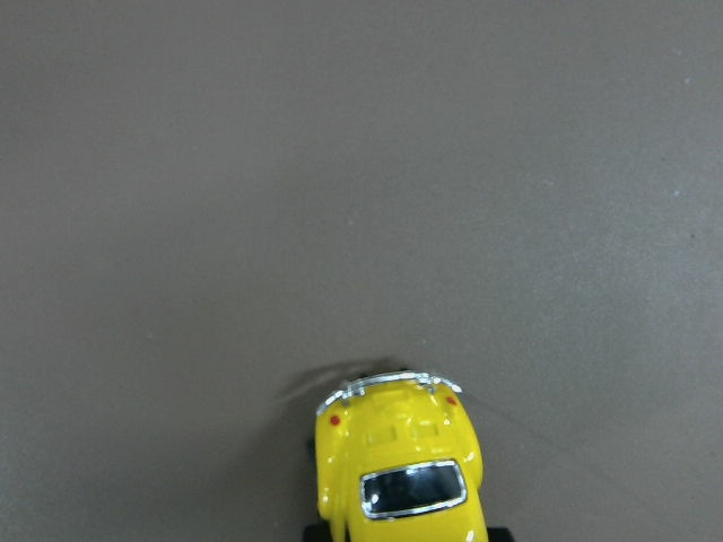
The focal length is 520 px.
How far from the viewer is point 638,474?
178mm

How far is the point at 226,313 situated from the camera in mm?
150

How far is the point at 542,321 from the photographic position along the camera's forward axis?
6.59 inches

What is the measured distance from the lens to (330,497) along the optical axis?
133 mm

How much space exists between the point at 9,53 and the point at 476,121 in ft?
0.424

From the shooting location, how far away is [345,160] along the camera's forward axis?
0.152m

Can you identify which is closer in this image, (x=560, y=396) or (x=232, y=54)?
(x=232, y=54)

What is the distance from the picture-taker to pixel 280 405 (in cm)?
15.5

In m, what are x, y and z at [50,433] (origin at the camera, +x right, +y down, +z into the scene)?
(-0.086, 0.046, 0.144)

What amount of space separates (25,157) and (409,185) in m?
0.105

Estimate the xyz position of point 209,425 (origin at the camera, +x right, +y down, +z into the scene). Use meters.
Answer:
(-0.044, 0.045, 0.152)

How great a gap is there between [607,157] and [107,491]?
18.2 centimetres

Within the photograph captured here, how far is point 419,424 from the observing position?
0.136 metres

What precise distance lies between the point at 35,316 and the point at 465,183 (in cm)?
12.8

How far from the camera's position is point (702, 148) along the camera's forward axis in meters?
0.173

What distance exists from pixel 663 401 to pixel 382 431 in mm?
107

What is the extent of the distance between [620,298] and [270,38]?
5.35 inches

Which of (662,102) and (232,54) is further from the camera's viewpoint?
(662,102)

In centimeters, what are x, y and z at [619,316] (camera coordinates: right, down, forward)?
(8.5, 1.6, 17.2)

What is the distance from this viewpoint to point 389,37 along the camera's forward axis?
15.2 cm
